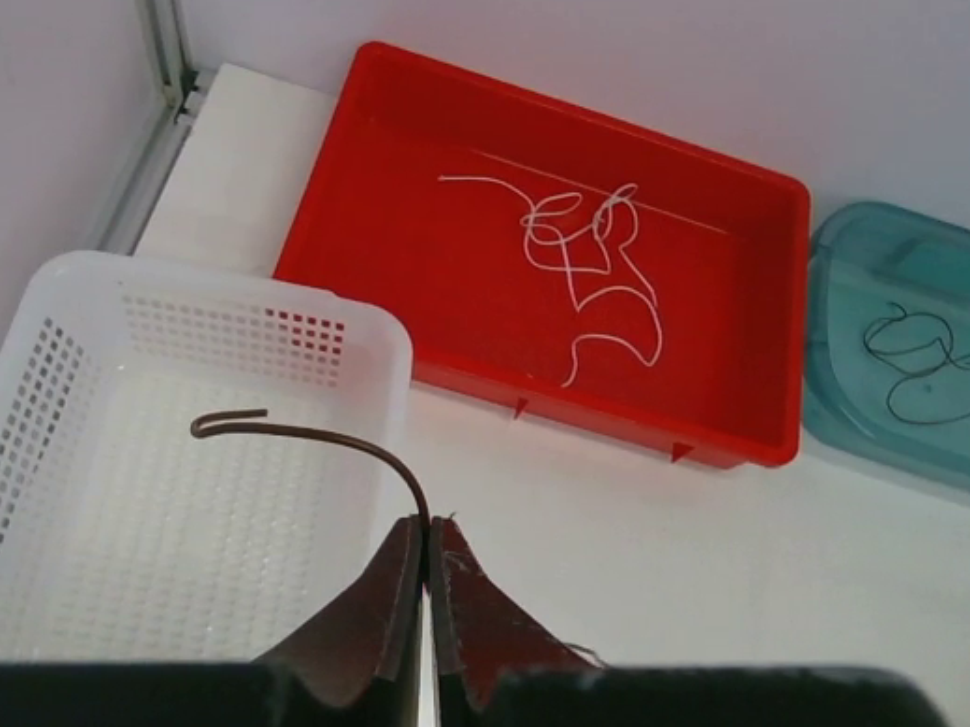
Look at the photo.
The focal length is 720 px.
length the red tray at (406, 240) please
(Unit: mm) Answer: 435 millimeters
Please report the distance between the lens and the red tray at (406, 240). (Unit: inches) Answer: 26.1 inches
